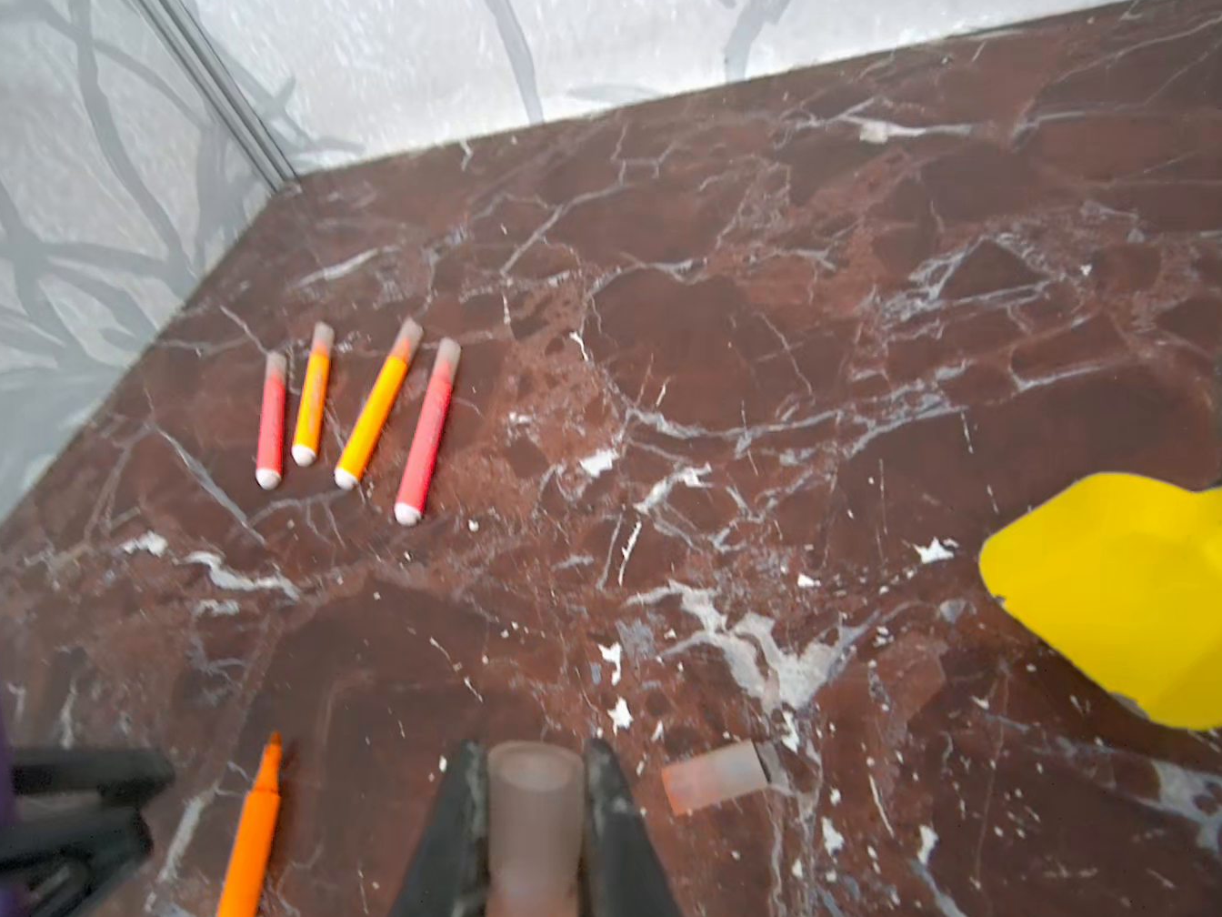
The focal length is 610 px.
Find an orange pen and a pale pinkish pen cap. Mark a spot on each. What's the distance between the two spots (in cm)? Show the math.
Orange pen: at (393, 375), depth: about 44.0 cm
Pale pinkish pen cap: at (726, 772), depth: about 22.4 cm
Gap in the image plane: about 22.4 cm
Depth gap = 44.0 - 22.4 = 21.6 cm
Total distance = sqrt(gap in the image plane^2 + depth gap^2) = sqrt(22.4^2 + 21.6^2) = 31.1 cm
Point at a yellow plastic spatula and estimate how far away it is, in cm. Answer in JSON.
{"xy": [1150, 576], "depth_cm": 21.1}
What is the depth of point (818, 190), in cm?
40.1
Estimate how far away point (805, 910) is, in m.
0.201
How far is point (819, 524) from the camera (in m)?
0.274
